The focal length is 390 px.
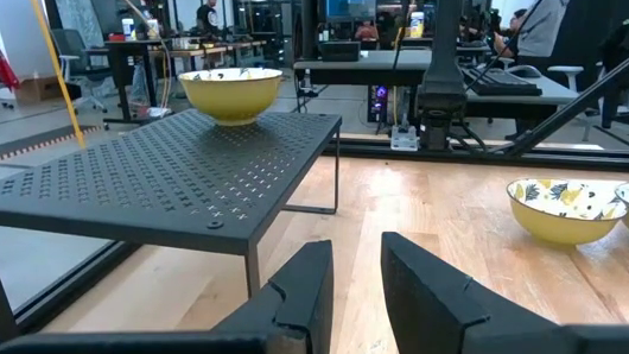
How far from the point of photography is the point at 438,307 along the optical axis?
0.065 m

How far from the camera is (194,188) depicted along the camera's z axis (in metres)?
0.267

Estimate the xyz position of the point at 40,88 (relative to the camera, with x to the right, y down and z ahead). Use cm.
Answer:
(-342.6, -110.7, 478.5)

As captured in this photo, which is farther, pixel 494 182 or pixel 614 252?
pixel 494 182

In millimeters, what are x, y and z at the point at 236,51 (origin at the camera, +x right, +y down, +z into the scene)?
(-844, -1360, 4176)

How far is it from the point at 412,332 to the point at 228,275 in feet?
1.121

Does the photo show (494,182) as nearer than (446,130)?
Yes

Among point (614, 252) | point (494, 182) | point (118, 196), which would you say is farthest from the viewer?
point (494, 182)

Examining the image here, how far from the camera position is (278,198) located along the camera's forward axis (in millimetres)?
256

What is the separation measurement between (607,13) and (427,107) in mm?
2374

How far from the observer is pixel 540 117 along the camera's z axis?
98.8 centimetres

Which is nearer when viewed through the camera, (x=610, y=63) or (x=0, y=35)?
(x=610, y=63)

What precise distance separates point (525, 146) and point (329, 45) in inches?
25.33

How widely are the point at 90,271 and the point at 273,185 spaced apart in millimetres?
244

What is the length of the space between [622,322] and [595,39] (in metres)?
2.681

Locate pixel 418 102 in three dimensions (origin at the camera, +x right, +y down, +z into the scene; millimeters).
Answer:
(190, -136, 702)

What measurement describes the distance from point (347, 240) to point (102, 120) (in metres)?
3.924

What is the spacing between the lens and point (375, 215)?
1.702 feet

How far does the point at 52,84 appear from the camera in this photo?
4.886 m

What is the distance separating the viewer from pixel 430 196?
570 mm

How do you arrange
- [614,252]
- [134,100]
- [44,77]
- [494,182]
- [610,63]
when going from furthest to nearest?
[44,77], [134,100], [610,63], [494,182], [614,252]

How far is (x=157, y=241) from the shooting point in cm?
22.0

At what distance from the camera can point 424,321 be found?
72 mm
